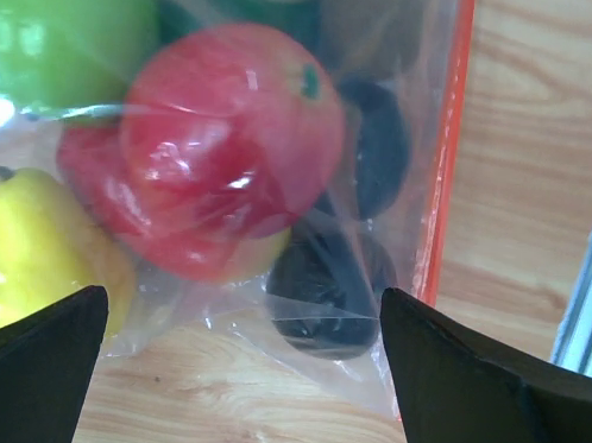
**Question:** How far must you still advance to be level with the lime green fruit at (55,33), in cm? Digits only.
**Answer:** 7.5

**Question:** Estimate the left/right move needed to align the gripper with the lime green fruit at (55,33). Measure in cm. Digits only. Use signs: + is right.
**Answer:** -6.5

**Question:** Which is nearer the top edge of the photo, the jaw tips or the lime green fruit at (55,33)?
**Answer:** the lime green fruit at (55,33)

